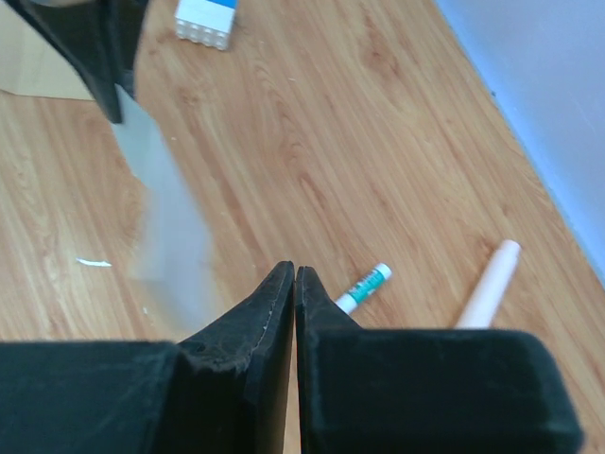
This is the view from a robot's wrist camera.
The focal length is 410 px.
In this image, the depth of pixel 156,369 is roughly 1.4 inches.
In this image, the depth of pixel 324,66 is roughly 21.7 inches.
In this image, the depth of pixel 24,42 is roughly 17.8 inches.
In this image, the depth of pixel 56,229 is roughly 16.2 inches.
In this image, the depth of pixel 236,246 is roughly 17.8 inches.
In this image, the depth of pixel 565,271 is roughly 22.2 inches.
